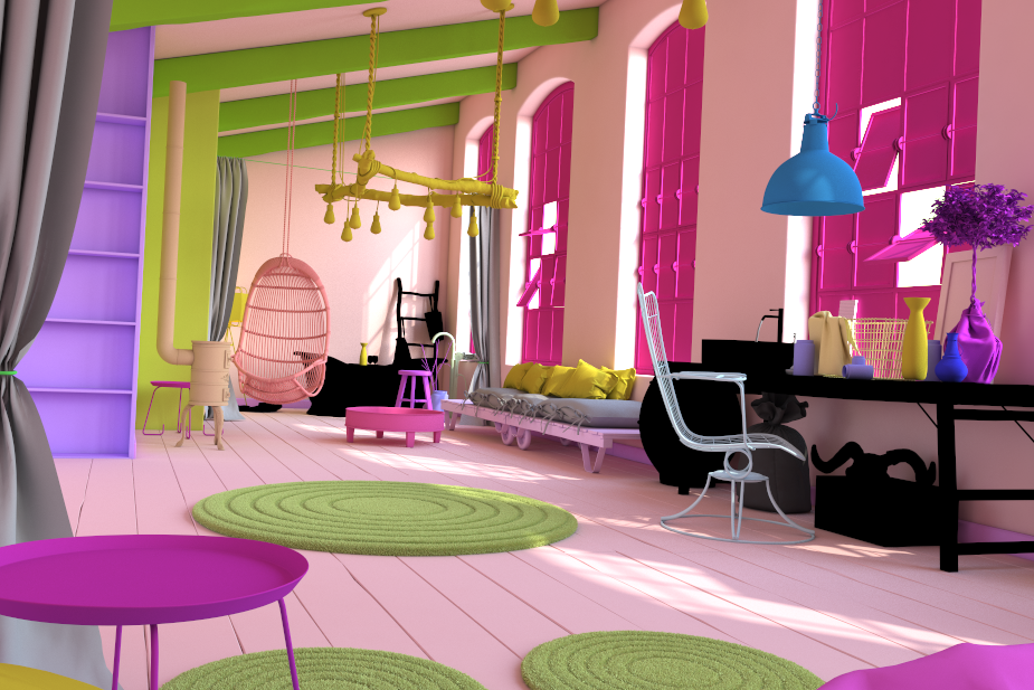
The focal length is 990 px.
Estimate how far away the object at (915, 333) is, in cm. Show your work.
Endpoints: (917, 296), (914, 380)
True size: about 39.0 cm
Apparent size = sqrt((917 - 914)^2 + (380 - 296)^2) = 84 px
Distance = focal length * true size / apparent size = 990 * 39.0 / 84 = 459.6 cm
